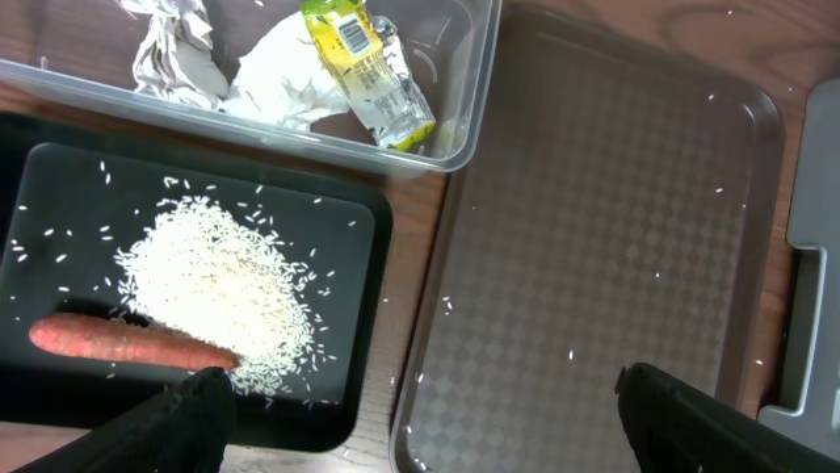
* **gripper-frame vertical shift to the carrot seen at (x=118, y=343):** down: 11.9 cm
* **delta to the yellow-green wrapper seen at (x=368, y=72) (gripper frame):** left: 4.2 cm; up: 4.2 cm; forward: 27.4 cm
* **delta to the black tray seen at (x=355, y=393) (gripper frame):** left: 5.2 cm; down: 18.0 cm; forward: 17.1 cm
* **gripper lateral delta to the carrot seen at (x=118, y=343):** left: 20.7 cm
